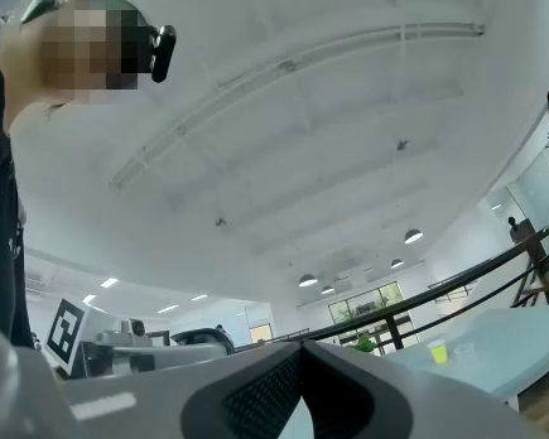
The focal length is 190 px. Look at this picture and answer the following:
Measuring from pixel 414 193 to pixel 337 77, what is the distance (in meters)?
4.203

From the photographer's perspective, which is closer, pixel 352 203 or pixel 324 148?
pixel 324 148

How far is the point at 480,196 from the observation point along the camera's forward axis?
103.28 inches

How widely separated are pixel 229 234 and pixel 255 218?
84.6 cm

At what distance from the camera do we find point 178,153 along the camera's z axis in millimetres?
2688

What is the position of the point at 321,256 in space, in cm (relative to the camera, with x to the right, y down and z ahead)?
(166.9, 132.5, 661.1)

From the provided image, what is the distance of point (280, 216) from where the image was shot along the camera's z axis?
180.58 inches

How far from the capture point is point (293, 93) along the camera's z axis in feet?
7.746

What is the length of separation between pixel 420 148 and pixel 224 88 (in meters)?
3.997

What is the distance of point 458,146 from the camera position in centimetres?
279.6

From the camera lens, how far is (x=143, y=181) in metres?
2.838

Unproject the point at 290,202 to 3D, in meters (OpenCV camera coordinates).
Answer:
(0.355, -0.381, 4.219)

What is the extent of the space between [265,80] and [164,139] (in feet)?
4.657

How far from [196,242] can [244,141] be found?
2347 millimetres

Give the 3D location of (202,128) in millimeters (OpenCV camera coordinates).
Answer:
(-981, -1240, 2494)

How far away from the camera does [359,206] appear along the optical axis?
485.6cm

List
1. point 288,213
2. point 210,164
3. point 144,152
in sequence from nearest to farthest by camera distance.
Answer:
point 144,152 → point 210,164 → point 288,213

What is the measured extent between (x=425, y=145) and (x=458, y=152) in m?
0.728

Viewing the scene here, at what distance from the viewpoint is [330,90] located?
236.8cm

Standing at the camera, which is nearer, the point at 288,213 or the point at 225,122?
the point at 225,122

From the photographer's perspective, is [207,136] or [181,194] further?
[181,194]

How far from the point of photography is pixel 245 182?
3542 millimetres

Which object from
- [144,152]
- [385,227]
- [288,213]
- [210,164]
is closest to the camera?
[144,152]
